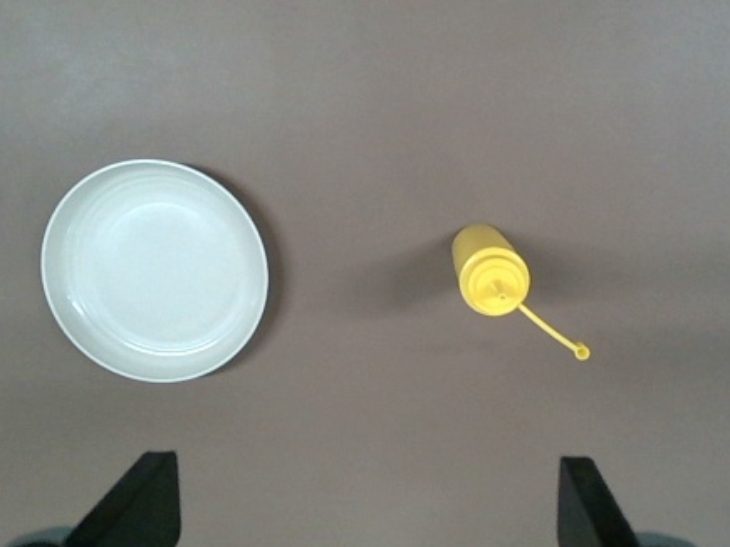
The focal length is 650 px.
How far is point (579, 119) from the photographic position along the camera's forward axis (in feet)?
1.763

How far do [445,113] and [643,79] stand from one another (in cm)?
17.1

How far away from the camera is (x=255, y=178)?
0.576m

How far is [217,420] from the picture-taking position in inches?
24.77

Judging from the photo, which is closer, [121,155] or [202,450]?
[121,155]

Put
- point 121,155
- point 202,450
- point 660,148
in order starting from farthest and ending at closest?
point 202,450 → point 121,155 → point 660,148

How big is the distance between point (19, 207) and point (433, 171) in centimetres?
37.3

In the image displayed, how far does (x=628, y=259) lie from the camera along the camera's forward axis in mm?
559

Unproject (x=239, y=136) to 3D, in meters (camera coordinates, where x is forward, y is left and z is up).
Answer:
(0.569, 0.109, 0.120)

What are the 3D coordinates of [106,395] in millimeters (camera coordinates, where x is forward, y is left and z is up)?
(635, 241, -113)

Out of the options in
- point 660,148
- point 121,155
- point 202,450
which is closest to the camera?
point 660,148

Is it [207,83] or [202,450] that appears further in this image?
[202,450]

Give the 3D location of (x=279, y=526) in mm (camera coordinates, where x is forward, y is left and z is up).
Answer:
(647, 81, -242)

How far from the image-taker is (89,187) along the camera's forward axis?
1.880 feet

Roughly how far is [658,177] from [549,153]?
0.320ft

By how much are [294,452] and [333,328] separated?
128mm

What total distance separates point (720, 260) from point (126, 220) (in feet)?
1.731

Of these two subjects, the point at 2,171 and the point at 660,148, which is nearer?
the point at 660,148

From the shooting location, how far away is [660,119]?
20.88 inches

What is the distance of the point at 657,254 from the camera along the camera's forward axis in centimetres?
55.5

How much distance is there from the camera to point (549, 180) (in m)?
0.551

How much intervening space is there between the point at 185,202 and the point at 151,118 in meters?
0.079

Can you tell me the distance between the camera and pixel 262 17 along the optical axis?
1.790 feet
